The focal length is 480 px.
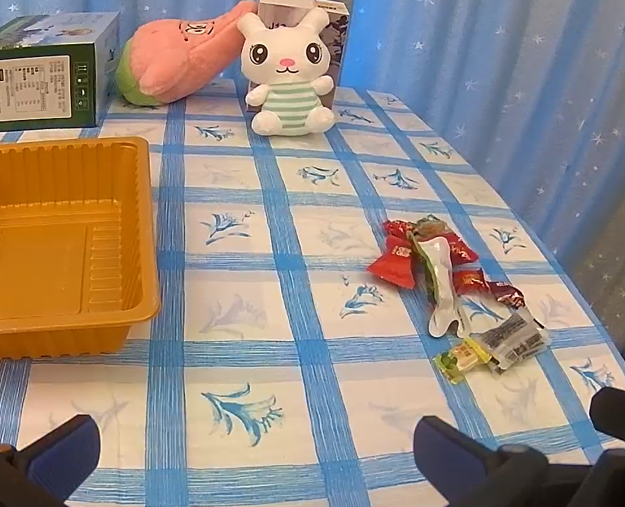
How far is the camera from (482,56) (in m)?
0.892

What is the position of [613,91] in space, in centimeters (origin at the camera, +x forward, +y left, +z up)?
(91.7, -70.1, 38.6)

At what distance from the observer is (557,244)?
1.186 meters

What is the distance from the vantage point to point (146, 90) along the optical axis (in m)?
0.622

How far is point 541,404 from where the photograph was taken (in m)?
0.385

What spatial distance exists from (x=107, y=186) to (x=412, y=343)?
13.77 inches

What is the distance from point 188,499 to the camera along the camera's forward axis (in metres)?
0.267

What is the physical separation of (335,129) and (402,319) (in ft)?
1.302

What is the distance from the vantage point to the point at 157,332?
1.210ft

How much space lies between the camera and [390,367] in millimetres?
389

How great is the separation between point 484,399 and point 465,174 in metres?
0.418

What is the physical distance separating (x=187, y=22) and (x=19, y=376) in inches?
23.80

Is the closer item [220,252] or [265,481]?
[265,481]

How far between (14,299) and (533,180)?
3.575 feet

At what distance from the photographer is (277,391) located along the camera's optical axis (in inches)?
13.74

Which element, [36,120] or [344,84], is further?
[344,84]

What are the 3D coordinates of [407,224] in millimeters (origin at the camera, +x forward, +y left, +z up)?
(535, -106, 34)

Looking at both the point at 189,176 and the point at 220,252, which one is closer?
the point at 220,252

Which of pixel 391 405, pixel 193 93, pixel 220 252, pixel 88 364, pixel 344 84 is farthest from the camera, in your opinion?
pixel 344 84

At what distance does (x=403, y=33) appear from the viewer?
0.901m

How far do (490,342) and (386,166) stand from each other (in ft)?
1.084

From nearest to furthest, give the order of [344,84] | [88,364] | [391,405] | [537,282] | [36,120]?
[88,364] → [391,405] → [537,282] → [36,120] → [344,84]

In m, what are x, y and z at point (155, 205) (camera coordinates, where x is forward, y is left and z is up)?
(0.500, 0.167, 0.053)
